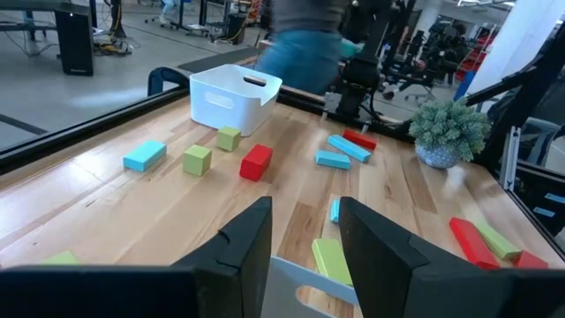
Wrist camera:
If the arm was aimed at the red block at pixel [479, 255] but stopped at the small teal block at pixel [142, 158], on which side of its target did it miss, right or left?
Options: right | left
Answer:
left
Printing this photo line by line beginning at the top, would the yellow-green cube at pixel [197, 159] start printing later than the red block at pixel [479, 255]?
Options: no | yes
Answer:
no
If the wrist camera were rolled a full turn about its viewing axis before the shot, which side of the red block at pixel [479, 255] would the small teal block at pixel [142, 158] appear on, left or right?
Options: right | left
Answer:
left
